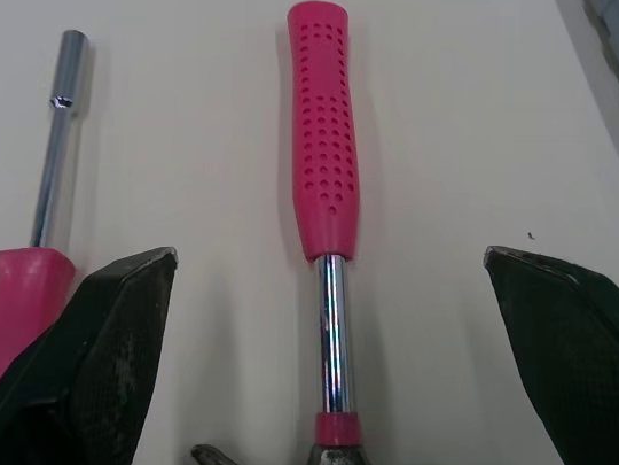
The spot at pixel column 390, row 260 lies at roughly 14.6 cm from the camera.
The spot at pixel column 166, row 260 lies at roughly 9.4 cm from the camera.
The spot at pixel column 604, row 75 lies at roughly 17.9 cm from the camera.
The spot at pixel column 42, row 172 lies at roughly 14.7 cm from the camera.
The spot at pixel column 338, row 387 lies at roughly 12.4 cm from the camera.
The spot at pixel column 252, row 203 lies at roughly 15.0 cm from the camera.
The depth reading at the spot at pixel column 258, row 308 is 13.7 cm.
